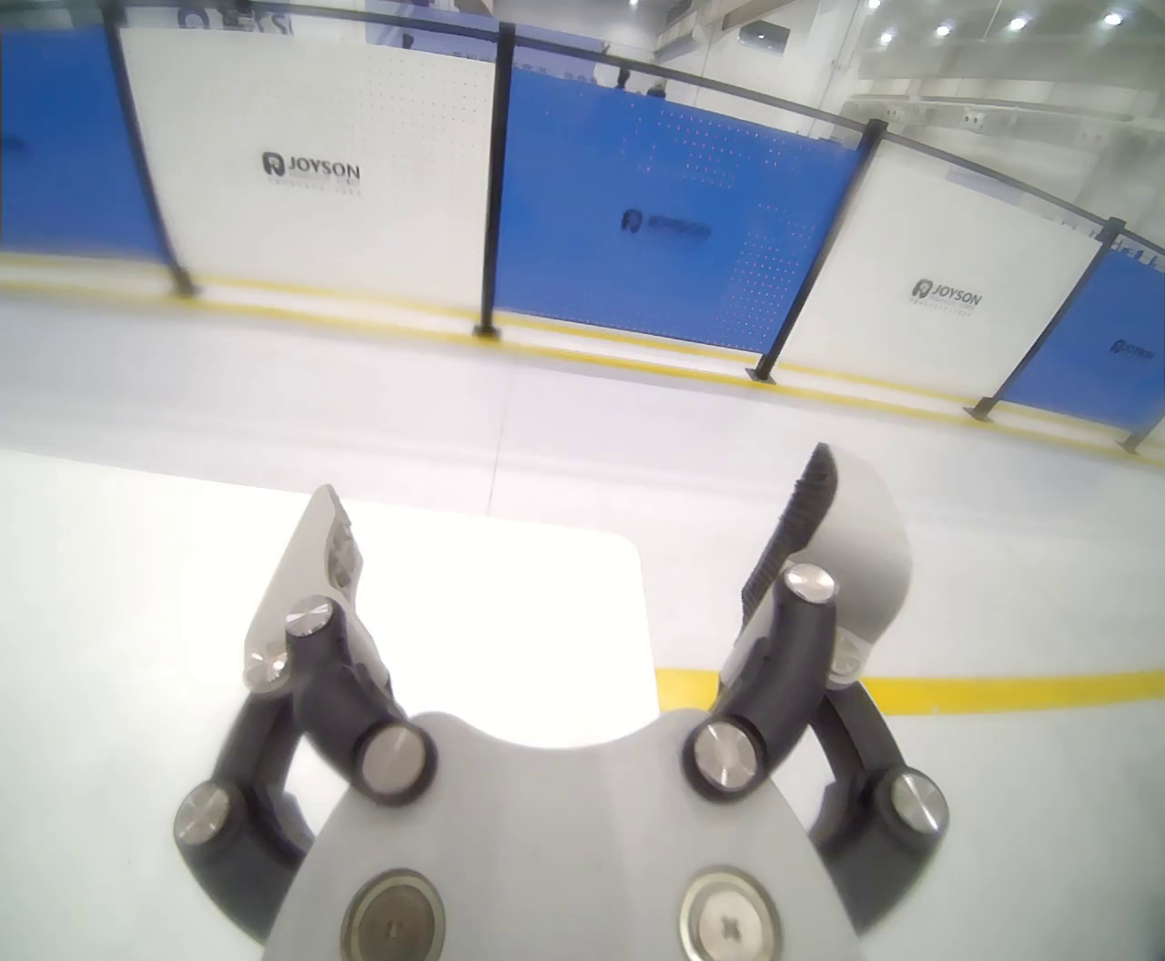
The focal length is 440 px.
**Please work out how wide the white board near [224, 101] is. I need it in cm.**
95.5 cm

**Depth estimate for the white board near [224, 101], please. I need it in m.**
1.527 m

